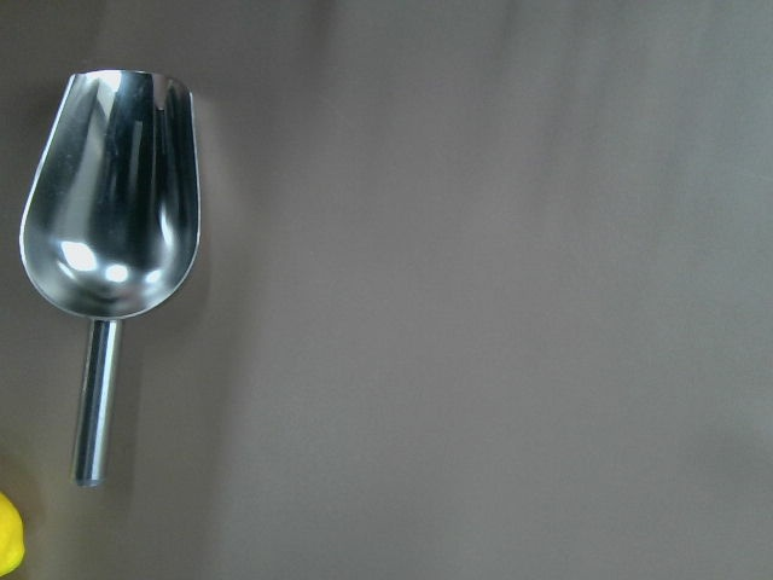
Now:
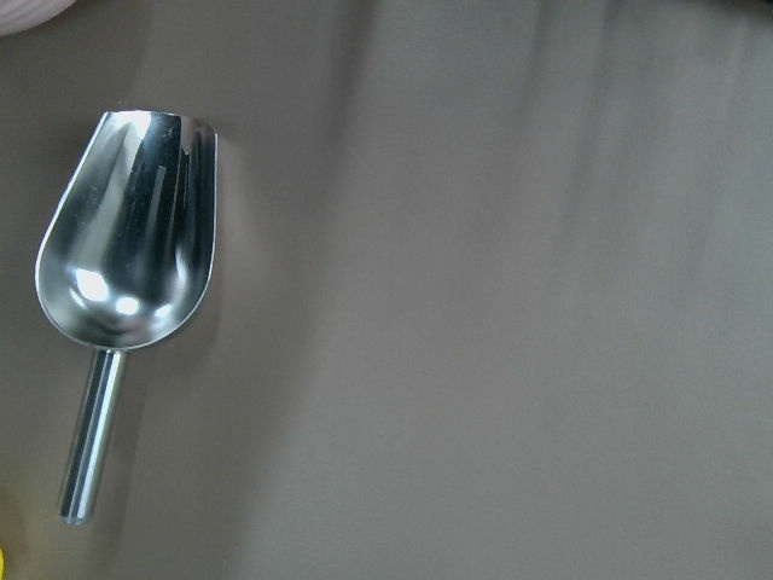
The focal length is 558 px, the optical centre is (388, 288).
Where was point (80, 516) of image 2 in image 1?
[94, 478]
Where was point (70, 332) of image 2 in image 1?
[63, 305]
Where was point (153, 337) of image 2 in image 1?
[148, 304]
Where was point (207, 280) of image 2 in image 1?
[196, 244]
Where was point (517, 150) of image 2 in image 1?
[496, 93]
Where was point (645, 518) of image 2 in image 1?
[626, 440]
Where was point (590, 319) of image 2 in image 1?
[571, 258]
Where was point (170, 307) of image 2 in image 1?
[160, 272]
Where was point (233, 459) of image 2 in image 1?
[235, 413]
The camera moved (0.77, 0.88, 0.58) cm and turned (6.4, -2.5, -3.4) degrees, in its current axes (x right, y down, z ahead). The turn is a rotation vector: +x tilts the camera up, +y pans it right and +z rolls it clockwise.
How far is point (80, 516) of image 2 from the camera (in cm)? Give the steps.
Same point in image 1: (94, 478)
Lens distortion: small
Corrected for the turn = (94, 478) rotated by (-6.4, 2.5, 3.4) degrees = (100, 527)
Shift in x = 100 - 80 = 20 px
Pixels from centre = 100 - 388 = -288 px
Depth = (focal length * move right - pixels from centre * move ahead) / shift = (558 * 0.77 - (-288) * 0.58) / 20 = (429.66 - (-167.04)) / 20 = 596.7 / 20 = 29.8 cm
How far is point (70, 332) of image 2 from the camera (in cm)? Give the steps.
Same point in image 1: (63, 305)
Lens distortion: small
Corrected for the turn = (63, 305) rotated by (-6.4, 2.5, 3.4) degrees = (90, 348)
Shift in x = 90 - 70 = 20 px
Pixels from centre = 90 - 388 = -298 px
Depth = (focal length * move right - pixels from centre * move ahead) / shift = (558 * 0.77 - (-298) * 0.58) / 20 = (429.66 - (-172.84)) / 20 = 602.5 / 20 = 30.1 cm
